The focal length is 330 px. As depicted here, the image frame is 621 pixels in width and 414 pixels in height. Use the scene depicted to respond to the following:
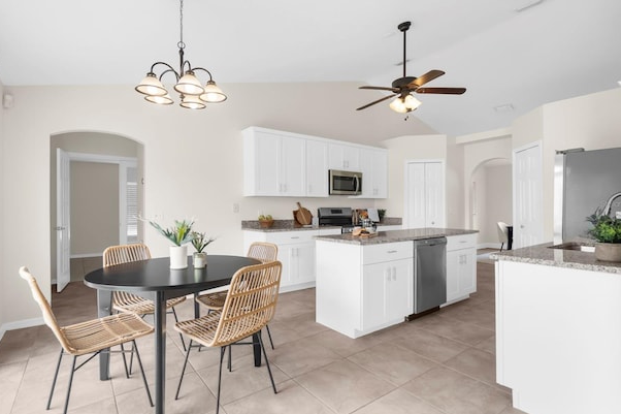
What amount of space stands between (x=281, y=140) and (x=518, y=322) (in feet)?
12.0

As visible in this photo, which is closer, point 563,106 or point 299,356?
point 299,356

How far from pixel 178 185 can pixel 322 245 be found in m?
2.12

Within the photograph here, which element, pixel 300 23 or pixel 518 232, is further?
pixel 518 232

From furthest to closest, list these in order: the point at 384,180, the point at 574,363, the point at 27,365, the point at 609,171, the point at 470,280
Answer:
1. the point at 384,180
2. the point at 470,280
3. the point at 609,171
4. the point at 27,365
5. the point at 574,363

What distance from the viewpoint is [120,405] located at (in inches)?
78.0

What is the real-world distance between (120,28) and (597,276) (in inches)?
146

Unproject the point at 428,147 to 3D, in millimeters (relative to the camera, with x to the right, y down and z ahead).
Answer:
(2221, -1128, 6153)

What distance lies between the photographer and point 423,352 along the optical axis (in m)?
2.67

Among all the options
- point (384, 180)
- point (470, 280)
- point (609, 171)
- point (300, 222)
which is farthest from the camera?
point (384, 180)

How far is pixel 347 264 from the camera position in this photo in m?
2.99

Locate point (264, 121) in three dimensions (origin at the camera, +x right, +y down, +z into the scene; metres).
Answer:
(-0.69, -1.29, 4.88)

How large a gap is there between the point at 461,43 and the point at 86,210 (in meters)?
7.58

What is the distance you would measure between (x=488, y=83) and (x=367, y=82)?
6.39 ft

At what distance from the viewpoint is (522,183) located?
5.00m

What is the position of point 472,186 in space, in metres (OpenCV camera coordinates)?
(4.23, -0.54, 8.54)

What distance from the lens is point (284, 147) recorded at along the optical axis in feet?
15.6

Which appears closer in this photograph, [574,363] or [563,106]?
[574,363]

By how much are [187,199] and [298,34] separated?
7.89ft

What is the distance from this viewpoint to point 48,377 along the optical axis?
231 cm

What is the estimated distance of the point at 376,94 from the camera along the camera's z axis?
6164 mm

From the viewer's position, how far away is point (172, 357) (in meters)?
2.61

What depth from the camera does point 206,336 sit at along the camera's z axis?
75.4 inches
